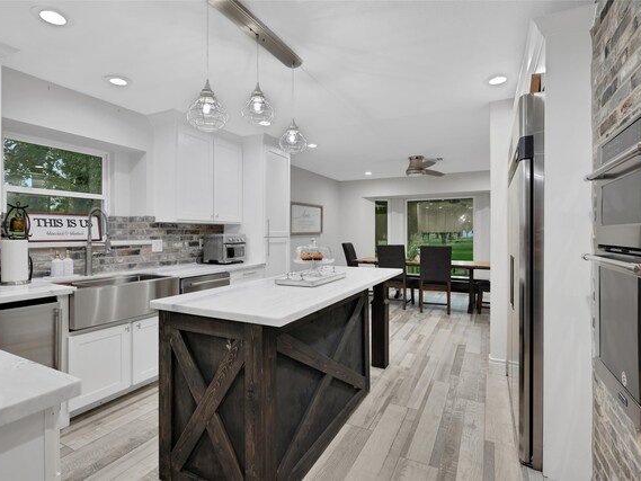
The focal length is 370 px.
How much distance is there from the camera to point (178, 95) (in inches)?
122

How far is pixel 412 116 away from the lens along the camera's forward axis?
3736mm

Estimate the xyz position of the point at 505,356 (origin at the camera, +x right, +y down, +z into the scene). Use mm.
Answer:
(1693, 1065, 3422)

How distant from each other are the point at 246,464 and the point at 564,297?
66.3 inches

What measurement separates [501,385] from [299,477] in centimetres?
201

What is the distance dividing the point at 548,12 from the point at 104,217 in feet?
11.9

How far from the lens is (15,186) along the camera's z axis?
280 cm

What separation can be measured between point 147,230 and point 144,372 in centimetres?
145

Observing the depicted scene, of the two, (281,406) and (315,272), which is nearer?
(281,406)

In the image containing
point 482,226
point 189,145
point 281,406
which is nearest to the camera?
point 281,406

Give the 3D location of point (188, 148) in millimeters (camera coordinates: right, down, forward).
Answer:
(-1354, -948, 3711)

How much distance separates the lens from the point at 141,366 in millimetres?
2847

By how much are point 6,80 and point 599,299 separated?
12.6ft

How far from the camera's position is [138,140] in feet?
11.6

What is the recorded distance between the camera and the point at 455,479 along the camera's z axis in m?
1.88

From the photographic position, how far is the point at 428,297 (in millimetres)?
7199

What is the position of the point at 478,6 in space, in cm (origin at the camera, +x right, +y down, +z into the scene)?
(82, -123, 195)

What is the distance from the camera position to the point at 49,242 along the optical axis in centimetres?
293

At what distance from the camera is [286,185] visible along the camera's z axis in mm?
4886

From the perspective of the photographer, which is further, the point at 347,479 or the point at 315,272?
the point at 315,272

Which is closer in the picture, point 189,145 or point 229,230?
point 189,145

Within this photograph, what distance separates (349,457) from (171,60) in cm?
275

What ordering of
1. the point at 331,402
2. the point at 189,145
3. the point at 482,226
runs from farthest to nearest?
the point at 482,226 > the point at 189,145 > the point at 331,402
